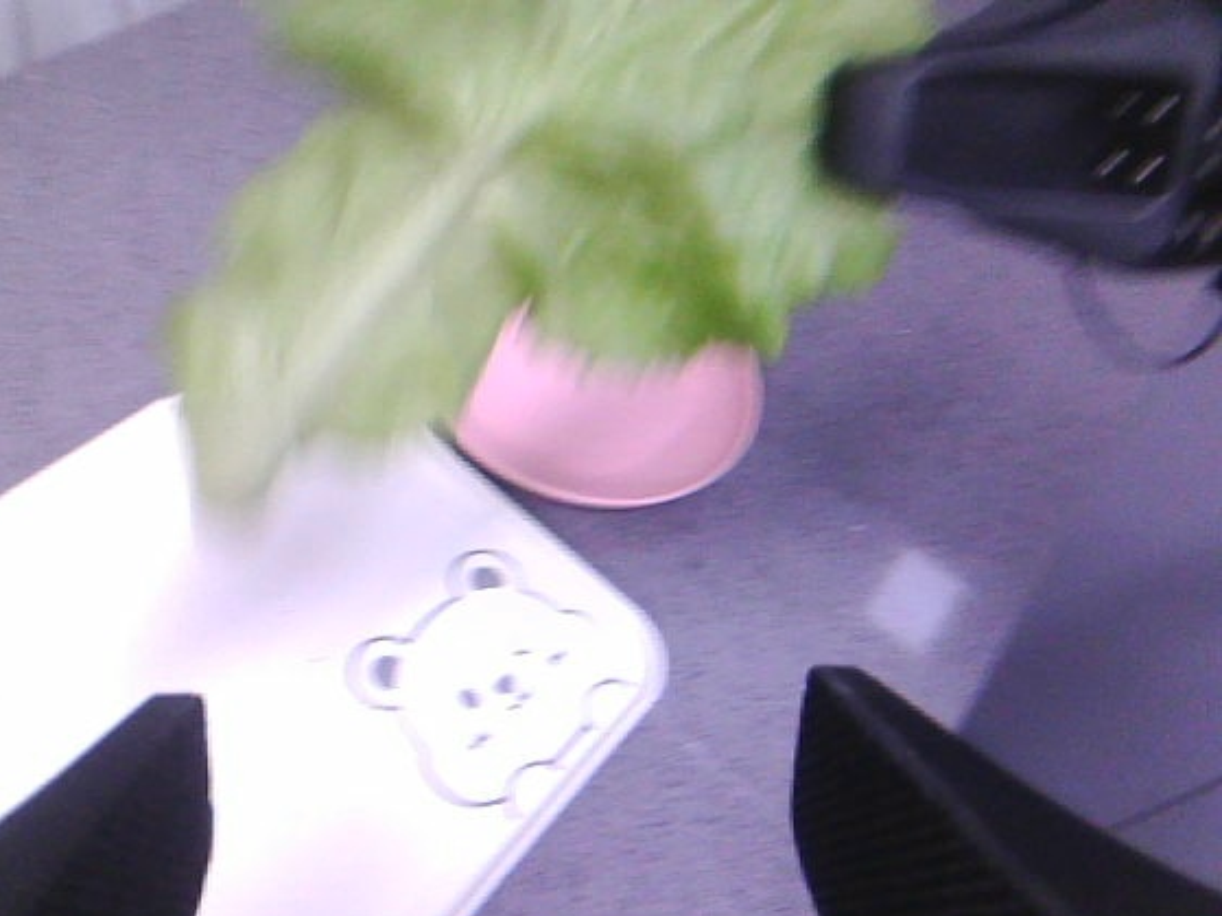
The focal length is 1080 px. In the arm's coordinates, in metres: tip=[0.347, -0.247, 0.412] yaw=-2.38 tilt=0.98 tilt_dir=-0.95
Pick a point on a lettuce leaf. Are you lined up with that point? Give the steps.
Lettuce leaf: pixel (597, 162)
Spot straight below the gripper: below the image
Error right in the image ≈ 0.024 m
Error up in the image ≈ 0.122 m
Image right, in the arm's axes = (cos(yaw), sin(yaw)) = (cos(-2.38), sin(-2.38)) = (-0.724, -0.690)
Image up, in the arm's axes = (-sin(yaw), cos(yaw)) = (0.690, -0.724)
Move = error right × image right + error up × image up = 0.024 × (-0.724, -0.690) + 0.122 × (0.690, -0.724) = (0.067, -0.105) m
New position = tip + move = (0.347, -0.247) + (0.067, -0.105) = (0.414, -0.352) m
Distance to move = √(0.067² + (-0.105)²) = 0.125 m
Lined up (within 0.02 m)? 0.125 ≥ 0.02, so no
